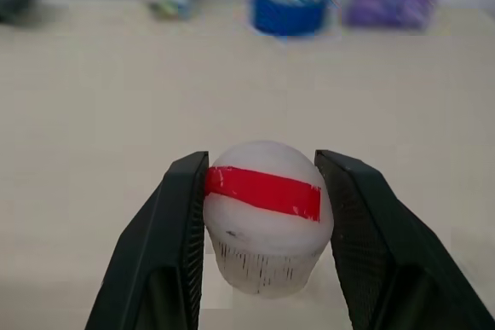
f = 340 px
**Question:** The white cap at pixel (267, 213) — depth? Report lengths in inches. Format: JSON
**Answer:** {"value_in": 2.9}

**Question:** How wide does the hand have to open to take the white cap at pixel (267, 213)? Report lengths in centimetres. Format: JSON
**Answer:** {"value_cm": 3.0}

